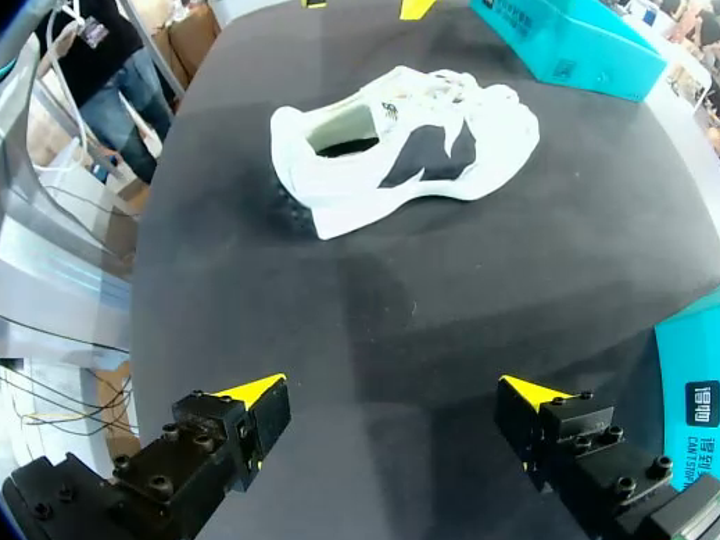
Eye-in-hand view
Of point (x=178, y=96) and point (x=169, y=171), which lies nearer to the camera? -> Point (x=169, y=171)
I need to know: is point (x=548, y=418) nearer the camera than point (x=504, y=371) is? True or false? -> True
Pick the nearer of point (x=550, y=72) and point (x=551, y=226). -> Point (x=551, y=226)
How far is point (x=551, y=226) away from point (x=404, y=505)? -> 32.3 cm
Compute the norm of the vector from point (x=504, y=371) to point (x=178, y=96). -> 186.2 cm
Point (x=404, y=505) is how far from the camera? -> 20.1 cm
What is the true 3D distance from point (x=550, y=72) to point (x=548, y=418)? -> 51.1 cm
